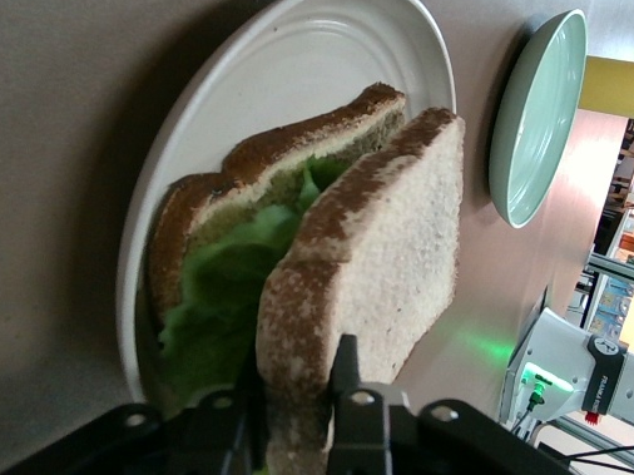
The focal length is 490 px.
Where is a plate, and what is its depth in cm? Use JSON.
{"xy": [545, 85], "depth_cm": 47.2}
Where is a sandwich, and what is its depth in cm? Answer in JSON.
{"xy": [320, 237], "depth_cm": 14.0}
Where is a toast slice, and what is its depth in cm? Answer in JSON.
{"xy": [366, 271], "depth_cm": 14.5}
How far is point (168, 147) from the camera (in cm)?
13.1
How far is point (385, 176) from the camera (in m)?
0.162
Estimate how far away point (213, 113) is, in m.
0.154
